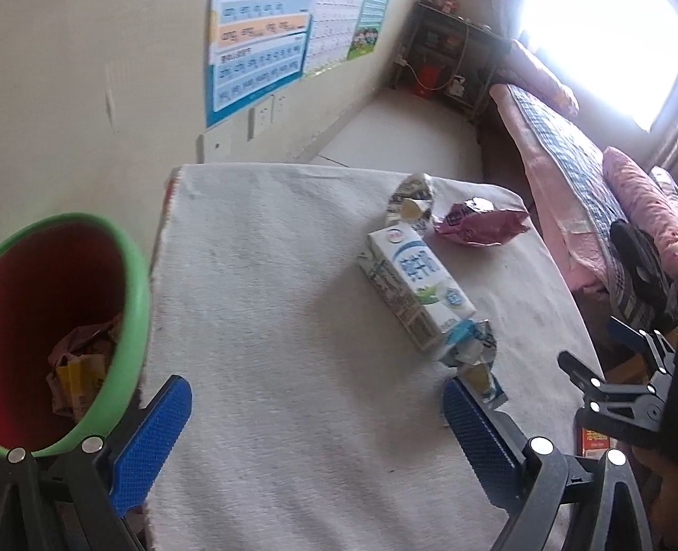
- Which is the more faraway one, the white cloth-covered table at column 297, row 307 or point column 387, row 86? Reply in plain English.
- Point column 387, row 86 is further.
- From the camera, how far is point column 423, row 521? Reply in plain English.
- The depth is 18cm.
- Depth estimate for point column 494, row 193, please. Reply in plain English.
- Estimated at 46cm.
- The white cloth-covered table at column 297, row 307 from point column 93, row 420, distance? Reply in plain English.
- About 18cm, straight-line.
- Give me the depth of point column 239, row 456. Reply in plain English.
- About 18cm.
